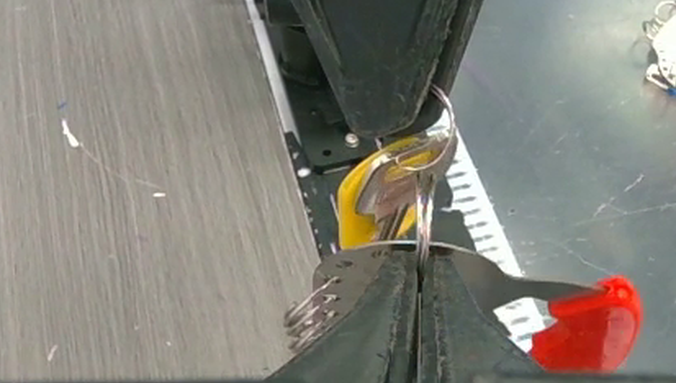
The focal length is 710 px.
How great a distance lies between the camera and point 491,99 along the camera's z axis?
558 mm

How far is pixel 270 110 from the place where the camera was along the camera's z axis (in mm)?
559

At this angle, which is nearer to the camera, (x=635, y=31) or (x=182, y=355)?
(x=182, y=355)

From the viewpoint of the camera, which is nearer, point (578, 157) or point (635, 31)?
point (578, 157)

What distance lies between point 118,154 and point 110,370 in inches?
6.38

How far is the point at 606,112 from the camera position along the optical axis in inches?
21.57

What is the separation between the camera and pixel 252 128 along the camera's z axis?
1.808 feet

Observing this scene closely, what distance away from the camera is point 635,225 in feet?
1.624

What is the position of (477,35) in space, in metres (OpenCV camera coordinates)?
(0.120, -0.134, 0.594)

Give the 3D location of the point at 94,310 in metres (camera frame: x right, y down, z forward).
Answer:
(-0.155, 0.077, 0.480)

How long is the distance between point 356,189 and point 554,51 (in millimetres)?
482

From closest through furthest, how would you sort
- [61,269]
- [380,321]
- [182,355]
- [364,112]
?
[380,321] → [364,112] → [182,355] → [61,269]

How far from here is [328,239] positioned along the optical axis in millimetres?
499

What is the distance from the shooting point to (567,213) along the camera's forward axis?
502 millimetres

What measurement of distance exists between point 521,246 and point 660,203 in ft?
0.379

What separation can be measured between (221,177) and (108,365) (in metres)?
0.148

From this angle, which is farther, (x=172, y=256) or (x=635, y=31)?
(x=635, y=31)

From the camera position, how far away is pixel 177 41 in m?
0.597

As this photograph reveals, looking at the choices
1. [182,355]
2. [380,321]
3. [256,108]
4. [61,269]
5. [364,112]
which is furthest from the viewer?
[256,108]

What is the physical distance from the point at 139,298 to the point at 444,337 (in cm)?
41.6

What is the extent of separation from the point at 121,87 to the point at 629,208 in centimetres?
40.0

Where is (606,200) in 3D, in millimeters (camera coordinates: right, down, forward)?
(200, 7, 506)

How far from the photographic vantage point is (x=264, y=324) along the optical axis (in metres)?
0.470
